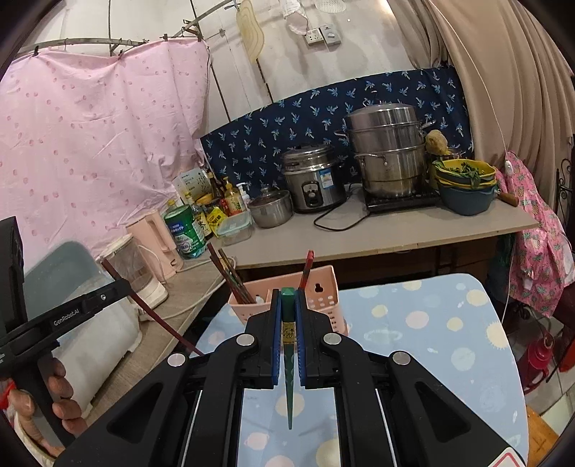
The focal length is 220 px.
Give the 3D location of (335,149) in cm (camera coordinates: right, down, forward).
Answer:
(22.6, -45.2, 102.2)

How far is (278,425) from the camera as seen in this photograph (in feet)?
0.87

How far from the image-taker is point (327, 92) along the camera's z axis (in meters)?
0.86

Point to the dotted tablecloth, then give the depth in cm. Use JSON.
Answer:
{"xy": [449, 323], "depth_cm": 32.0}

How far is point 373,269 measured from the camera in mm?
715

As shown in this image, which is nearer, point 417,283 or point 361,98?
point 417,283

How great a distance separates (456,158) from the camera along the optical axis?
2.092 feet

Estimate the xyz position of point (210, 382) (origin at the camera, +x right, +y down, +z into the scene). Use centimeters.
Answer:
(-2.3, 4.2, 5.4)

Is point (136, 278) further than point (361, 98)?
No

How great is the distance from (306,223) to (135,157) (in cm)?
79.2

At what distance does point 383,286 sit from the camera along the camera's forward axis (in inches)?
18.83

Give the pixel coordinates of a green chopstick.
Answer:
(288, 363)

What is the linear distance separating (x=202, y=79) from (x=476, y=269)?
5.426ft

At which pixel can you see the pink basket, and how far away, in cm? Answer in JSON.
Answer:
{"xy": [323, 291], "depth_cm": 39.9}

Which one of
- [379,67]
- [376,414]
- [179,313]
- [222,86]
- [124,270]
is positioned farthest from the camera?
[222,86]

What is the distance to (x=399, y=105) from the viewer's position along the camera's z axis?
55.6 centimetres

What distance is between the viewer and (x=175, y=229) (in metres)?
0.81

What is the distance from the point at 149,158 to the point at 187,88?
1.521 ft

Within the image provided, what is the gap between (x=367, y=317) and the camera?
0.42 m

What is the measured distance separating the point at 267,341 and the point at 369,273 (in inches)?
28.01
